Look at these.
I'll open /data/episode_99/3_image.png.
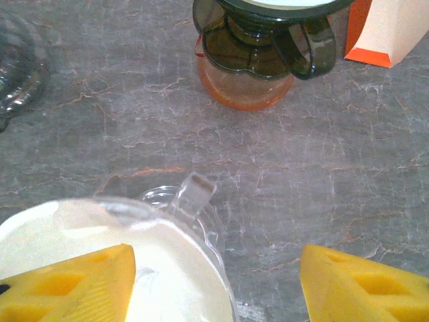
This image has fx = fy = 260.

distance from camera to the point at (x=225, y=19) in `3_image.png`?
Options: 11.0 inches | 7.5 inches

7.5 inches

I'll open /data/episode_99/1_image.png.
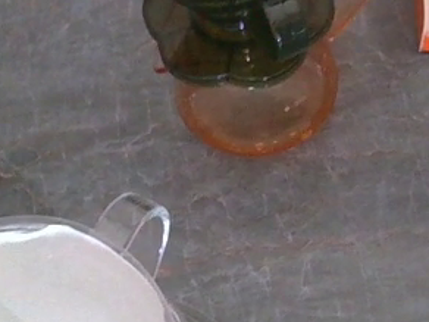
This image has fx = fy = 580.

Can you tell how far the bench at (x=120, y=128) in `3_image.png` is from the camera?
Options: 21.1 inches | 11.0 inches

11.0 inches

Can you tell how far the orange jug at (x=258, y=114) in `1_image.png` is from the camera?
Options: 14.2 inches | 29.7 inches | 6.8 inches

14.2 inches

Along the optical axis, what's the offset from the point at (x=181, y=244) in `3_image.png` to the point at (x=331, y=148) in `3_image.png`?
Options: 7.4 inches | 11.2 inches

7.4 inches

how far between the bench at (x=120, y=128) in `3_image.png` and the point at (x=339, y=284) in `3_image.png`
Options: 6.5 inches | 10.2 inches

10.2 inches

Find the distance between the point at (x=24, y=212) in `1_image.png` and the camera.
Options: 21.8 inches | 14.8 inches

14.8 inches

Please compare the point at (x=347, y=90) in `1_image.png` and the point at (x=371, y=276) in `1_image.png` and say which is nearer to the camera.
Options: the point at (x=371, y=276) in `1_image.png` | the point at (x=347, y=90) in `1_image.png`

the point at (x=371, y=276) in `1_image.png`

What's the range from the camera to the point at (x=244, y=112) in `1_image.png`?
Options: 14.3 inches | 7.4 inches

14.3 inches

